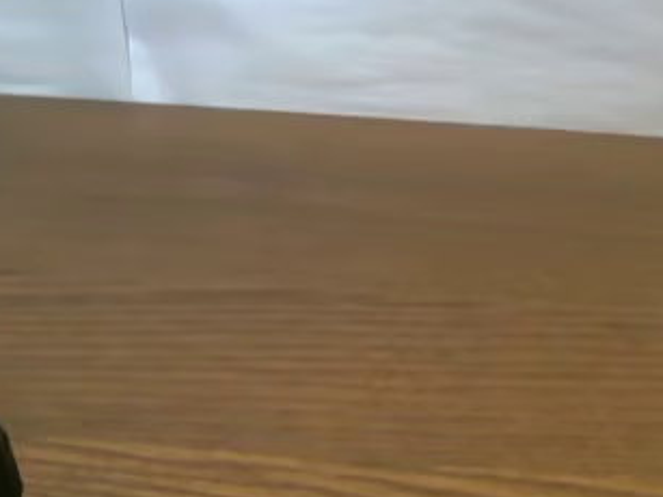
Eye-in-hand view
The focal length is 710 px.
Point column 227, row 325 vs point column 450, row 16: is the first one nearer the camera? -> yep
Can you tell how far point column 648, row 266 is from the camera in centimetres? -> 44.3
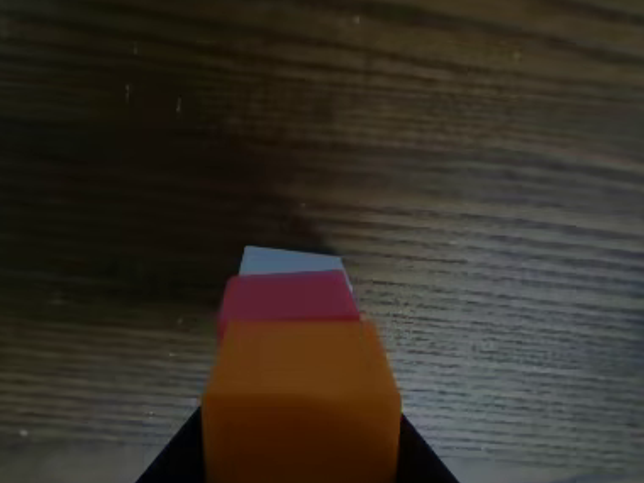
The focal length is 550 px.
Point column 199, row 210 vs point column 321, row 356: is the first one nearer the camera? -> nope
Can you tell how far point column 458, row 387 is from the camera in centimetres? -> 16.0
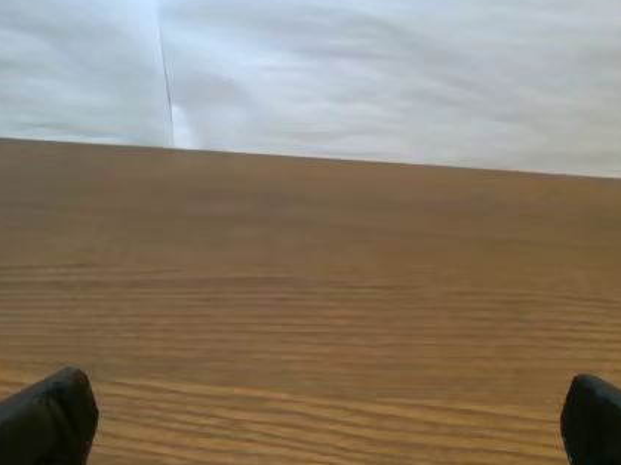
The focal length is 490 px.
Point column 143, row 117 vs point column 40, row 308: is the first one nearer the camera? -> nope
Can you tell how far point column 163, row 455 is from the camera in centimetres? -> 26.9
